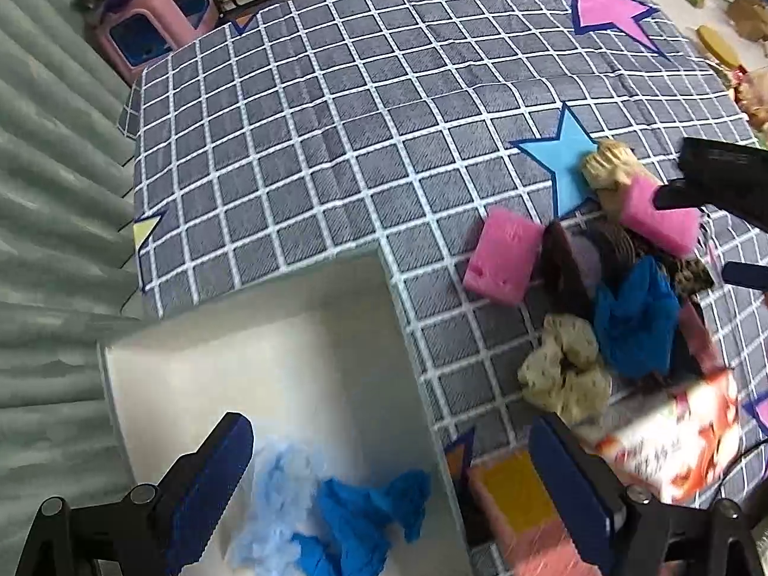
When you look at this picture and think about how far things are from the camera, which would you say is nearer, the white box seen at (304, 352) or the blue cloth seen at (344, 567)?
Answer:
the blue cloth
